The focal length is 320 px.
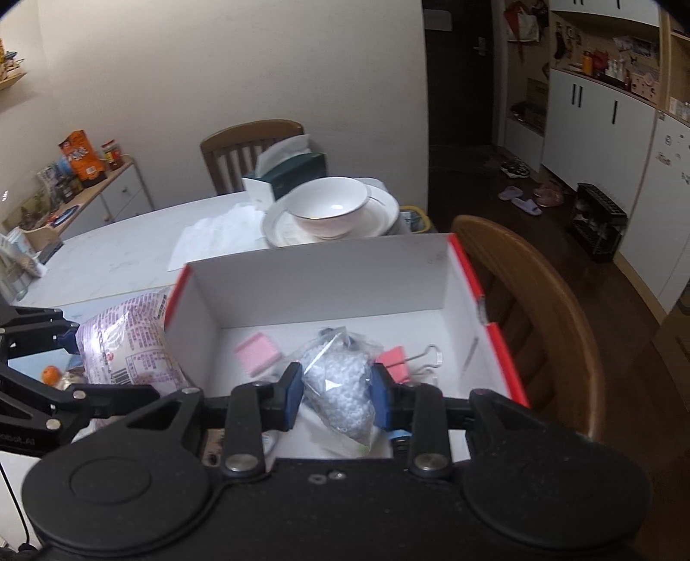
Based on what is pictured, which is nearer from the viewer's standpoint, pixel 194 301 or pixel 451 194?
pixel 194 301

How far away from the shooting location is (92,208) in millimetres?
903

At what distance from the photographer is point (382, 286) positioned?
347 mm

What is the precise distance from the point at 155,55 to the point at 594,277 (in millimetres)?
2379

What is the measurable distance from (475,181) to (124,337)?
2.50m

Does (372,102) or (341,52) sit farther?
(372,102)

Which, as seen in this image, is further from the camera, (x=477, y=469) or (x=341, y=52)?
(x=341, y=52)

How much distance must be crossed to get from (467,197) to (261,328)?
6.667 feet

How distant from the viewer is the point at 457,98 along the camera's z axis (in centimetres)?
236.2

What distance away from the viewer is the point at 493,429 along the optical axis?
0.07 metres

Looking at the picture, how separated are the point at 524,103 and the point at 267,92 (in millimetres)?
2219

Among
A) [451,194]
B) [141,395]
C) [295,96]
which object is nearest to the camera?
[141,395]

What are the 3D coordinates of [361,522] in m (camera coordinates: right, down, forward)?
(0.004, 0.036, 0.042)

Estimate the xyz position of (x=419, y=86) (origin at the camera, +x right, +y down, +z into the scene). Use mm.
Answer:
(325, -829, 1059)

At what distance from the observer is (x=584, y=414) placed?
234mm

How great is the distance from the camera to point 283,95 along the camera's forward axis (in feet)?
3.51

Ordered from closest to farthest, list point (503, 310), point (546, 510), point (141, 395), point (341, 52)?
point (546, 510), point (141, 395), point (503, 310), point (341, 52)

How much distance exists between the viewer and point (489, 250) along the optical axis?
0.46 metres

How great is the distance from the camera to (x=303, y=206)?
1.477 feet

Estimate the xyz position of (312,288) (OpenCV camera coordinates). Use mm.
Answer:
(-28, -8, 347)

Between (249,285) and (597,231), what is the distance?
2.08 metres

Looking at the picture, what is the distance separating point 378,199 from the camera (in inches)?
19.31

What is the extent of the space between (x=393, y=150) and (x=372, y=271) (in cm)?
111.8
